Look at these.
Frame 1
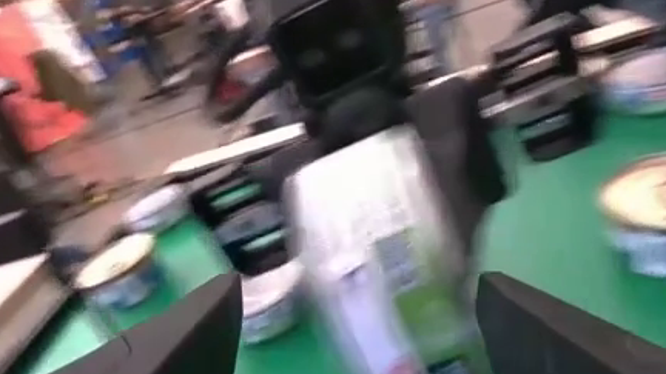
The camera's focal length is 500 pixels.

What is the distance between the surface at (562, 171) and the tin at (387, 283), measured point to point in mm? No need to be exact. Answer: 391
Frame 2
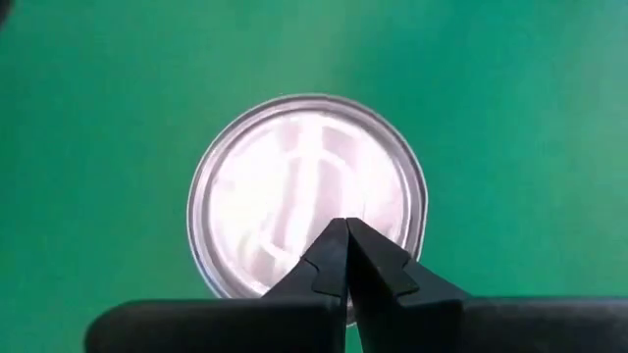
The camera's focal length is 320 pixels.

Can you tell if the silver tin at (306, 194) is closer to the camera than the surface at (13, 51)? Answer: Yes.
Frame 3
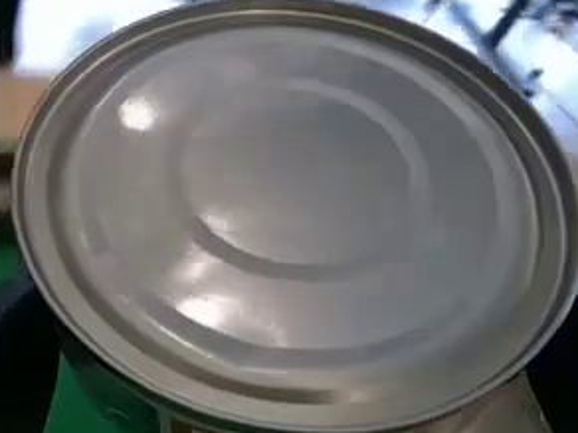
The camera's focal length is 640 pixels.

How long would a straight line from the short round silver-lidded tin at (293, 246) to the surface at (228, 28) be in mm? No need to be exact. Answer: 43
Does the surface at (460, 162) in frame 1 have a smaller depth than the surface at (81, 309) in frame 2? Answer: No.
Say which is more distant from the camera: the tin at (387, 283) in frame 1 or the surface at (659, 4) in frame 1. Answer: surface at (659, 4) in frame 1
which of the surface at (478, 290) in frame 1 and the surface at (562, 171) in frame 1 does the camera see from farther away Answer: surface at (562, 171) in frame 1
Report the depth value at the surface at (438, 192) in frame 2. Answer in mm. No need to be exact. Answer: 129
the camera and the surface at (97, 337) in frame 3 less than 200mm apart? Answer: Yes.
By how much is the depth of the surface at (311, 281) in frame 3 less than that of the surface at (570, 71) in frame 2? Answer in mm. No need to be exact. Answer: 56
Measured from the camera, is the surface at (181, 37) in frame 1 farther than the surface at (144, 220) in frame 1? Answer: Yes.
